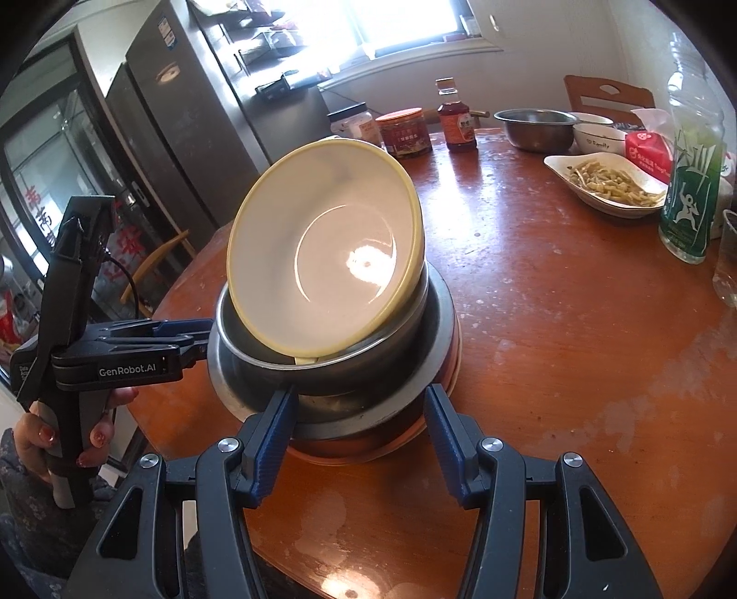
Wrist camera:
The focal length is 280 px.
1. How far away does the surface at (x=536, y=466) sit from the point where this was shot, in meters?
0.068 m
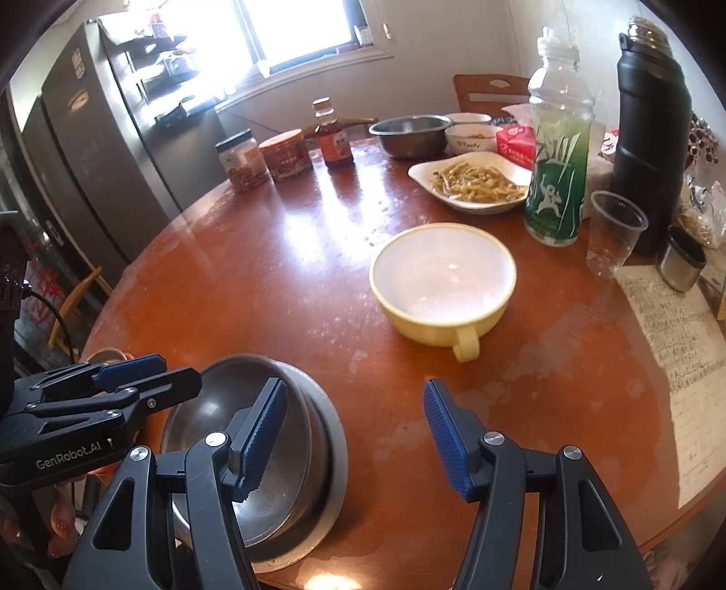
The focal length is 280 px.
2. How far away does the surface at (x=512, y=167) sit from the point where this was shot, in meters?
0.333 m
